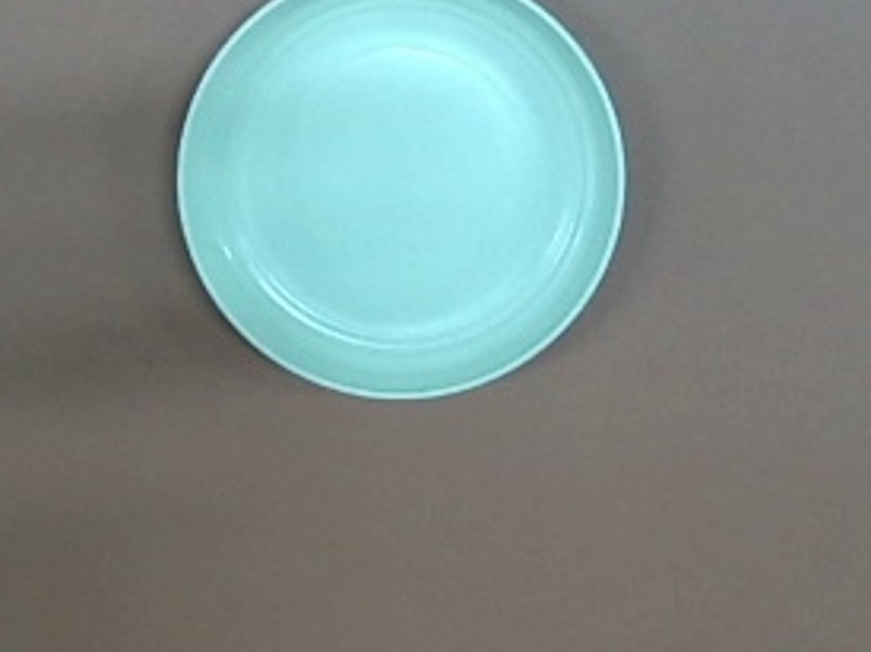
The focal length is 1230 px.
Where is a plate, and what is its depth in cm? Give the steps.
Pixel: (400, 181)
Endpoints: (175, 178), (625, 178)
Size in pixels = 625 - 175 = 450 px
Real size: about 20.2 cm
Distance from the camera = focal length * real size / size in pixels = 1230 * 20.2 / 450 = 55.2 cm
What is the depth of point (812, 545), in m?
0.613
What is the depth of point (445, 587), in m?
0.619
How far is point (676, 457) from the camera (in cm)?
60.1
